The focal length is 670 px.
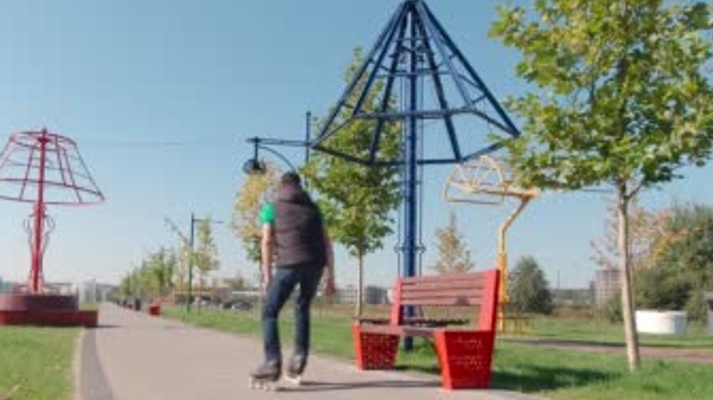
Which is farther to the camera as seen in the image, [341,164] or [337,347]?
[341,164]

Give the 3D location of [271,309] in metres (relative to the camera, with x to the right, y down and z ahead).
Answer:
(-0.75, 0.96, 5.78)

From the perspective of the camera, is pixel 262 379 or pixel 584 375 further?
pixel 584 375

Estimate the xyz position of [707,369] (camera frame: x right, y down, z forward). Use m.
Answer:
(3.66, 1.80, 7.40)

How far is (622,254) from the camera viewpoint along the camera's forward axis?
28.0 ft

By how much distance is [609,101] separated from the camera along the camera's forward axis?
8.09 m

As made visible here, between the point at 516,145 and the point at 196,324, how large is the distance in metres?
15.1

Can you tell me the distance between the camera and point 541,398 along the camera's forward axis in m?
5.91

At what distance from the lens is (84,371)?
7.18 meters

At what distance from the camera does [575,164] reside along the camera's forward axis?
8.19m

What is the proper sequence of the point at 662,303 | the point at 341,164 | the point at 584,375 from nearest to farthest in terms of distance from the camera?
the point at 584,375 < the point at 341,164 < the point at 662,303

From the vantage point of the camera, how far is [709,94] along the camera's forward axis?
25.5ft

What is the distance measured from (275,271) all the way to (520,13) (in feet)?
15.4

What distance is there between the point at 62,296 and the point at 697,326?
2777 cm

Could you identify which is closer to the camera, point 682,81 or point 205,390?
point 205,390

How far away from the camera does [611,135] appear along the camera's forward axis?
324 inches

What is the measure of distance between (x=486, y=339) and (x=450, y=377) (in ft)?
1.67

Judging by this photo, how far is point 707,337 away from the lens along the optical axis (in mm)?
21332

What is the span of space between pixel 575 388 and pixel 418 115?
5.65 meters

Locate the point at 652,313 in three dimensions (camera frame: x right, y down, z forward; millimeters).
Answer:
(10996, 4364, 26378)

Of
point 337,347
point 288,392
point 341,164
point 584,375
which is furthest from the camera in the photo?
point 341,164

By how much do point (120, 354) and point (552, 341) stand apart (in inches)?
440

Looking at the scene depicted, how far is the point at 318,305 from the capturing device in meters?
55.3
